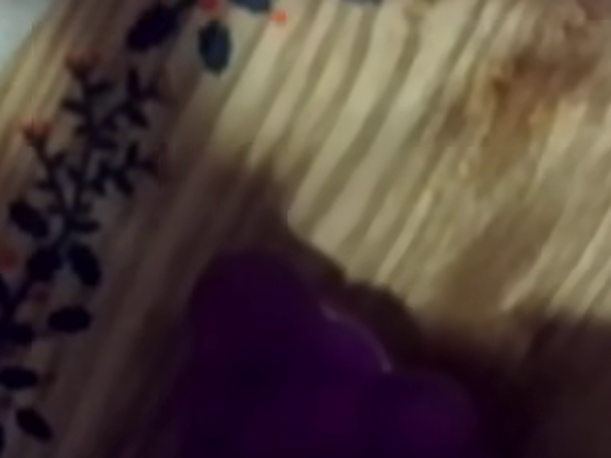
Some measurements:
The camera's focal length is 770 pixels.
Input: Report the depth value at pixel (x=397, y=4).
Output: Roughly 12.3cm.
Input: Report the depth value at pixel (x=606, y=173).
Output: Roughly 12.8cm.
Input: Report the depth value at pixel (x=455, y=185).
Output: Roughly 12.9cm.
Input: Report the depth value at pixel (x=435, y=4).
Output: Roughly 12.3cm.
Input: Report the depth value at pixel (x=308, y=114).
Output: Roughly 12.7cm.
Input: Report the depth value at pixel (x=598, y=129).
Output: Roughly 12.6cm.
